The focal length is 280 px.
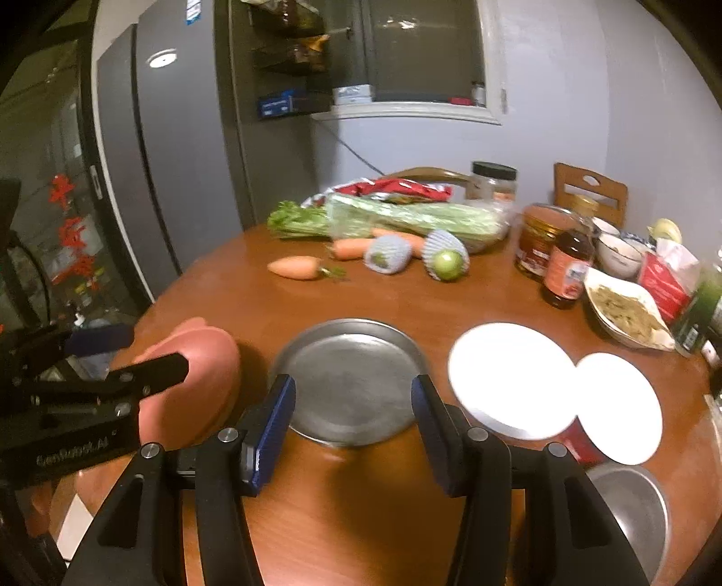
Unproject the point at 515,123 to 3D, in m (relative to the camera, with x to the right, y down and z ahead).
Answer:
(0.743, -0.863, 0.929)

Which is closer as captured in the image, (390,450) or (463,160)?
(390,450)

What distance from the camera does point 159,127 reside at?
2.214 feet

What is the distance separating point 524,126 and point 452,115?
356mm

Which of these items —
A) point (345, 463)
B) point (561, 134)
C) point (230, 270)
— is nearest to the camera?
point (345, 463)

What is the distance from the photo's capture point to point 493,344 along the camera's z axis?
0.683ft

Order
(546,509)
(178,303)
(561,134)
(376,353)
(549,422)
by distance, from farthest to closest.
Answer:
(561,134), (178,303), (376,353), (549,422), (546,509)

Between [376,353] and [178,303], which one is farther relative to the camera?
[178,303]

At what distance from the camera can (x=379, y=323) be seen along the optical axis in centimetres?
27.6

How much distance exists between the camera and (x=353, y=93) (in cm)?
104.6

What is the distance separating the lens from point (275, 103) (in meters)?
0.742

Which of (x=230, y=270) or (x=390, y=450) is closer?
(x=390, y=450)

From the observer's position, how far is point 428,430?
88 mm

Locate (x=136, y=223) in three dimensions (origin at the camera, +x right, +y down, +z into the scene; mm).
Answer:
(-1107, -425, 1026)

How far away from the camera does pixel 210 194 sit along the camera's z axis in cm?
81.8

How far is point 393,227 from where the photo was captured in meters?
0.413

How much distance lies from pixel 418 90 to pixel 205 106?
95.5 cm

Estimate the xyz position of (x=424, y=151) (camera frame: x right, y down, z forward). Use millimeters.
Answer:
(327, -757, 1162)

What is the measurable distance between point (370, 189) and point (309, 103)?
717mm

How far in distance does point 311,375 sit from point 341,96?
4.471 feet

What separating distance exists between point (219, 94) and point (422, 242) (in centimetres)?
78.3

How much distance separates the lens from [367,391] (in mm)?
237

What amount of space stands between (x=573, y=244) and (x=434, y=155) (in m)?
1.122
